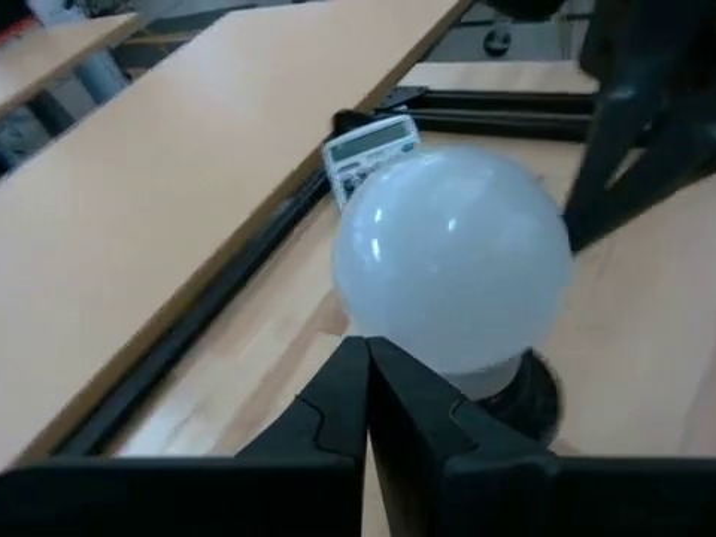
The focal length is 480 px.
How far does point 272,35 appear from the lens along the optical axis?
116.1 cm

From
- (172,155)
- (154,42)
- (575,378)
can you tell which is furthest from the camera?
(154,42)

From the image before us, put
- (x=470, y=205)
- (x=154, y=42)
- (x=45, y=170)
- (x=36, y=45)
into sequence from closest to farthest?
1. (x=470, y=205)
2. (x=45, y=170)
3. (x=36, y=45)
4. (x=154, y=42)

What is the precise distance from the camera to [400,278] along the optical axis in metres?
0.122

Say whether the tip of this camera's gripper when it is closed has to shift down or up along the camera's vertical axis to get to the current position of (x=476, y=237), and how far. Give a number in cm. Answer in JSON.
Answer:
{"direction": "up", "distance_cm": 2.7}

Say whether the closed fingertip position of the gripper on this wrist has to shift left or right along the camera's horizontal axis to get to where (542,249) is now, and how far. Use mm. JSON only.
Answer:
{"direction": "right", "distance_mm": 45}

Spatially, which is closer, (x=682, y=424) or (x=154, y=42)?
(x=682, y=424)

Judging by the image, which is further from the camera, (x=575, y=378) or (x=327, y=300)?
(x=327, y=300)

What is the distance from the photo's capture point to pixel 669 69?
0.132 m

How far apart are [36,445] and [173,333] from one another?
0.591 ft

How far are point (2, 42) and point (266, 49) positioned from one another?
6.827 feet

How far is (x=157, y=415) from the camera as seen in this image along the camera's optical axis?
1.533 ft

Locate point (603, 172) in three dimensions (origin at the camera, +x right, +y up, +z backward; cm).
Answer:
(6.6, 2.6, -13.5)

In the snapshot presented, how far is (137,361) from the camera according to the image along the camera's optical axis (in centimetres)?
54.0

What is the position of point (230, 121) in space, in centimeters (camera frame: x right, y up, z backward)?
(-23.9, 27.4, -88.6)

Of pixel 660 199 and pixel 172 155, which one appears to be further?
pixel 172 155

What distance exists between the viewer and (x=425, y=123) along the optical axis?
2.233ft

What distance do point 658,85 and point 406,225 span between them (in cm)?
7.7

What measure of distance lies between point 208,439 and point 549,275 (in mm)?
390

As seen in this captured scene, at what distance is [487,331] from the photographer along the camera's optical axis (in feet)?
0.411

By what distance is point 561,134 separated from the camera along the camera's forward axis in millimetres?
586

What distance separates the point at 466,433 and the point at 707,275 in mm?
450

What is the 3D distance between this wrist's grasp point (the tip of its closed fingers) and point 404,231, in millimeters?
33

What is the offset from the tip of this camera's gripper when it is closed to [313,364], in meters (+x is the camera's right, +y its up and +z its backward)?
(-0.045, -0.072, -0.350)

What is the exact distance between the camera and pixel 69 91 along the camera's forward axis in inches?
75.78

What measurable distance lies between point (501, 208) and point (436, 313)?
31mm

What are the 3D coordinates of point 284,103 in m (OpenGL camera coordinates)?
(-0.135, 0.299, -0.869)
